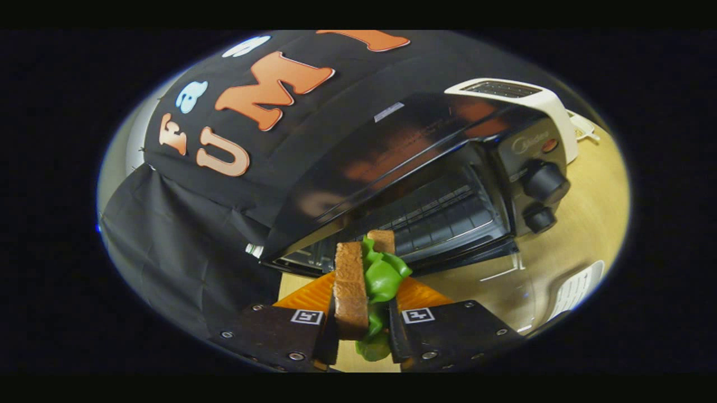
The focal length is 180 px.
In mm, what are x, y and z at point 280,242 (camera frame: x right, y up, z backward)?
(-110, -51, -225)

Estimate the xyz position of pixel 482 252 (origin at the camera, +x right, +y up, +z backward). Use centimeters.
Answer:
(14.6, -6.1, -18.5)

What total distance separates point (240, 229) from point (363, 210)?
128.2cm

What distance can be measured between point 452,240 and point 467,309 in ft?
0.54

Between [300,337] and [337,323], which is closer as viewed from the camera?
[300,337]

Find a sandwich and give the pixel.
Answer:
[364, 285]

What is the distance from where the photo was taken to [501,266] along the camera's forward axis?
165mm

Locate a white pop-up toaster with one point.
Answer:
[521, 98]

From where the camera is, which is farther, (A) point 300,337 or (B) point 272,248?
(B) point 272,248

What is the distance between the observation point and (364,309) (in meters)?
0.08

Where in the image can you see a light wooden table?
(588, 224)

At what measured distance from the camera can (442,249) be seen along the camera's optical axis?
0.22 meters

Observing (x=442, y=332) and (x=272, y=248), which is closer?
(x=442, y=332)

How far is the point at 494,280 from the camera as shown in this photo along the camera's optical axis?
0.535 feet

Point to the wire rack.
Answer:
(442, 218)

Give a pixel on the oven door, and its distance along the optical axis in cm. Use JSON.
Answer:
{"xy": [504, 274], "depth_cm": 15.7}

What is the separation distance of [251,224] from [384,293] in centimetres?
127.2

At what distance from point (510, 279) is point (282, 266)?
33.6 centimetres

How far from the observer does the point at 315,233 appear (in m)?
0.17

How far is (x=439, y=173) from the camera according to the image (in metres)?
0.10

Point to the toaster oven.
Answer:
(425,190)

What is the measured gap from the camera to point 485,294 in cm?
16.2

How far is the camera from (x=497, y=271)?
16.6 centimetres
